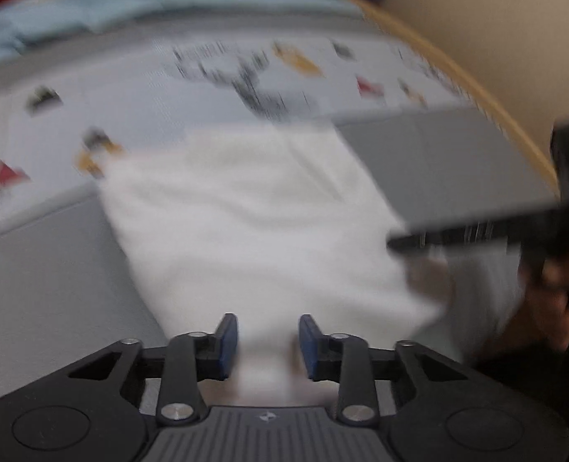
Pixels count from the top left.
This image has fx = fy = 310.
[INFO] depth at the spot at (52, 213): 9.5 in.
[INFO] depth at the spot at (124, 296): 8.8 in.
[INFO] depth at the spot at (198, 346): 3.8 in.
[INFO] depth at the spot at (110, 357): 3.1 in.
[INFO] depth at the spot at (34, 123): 11.6 in.
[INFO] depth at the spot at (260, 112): 15.5 in.
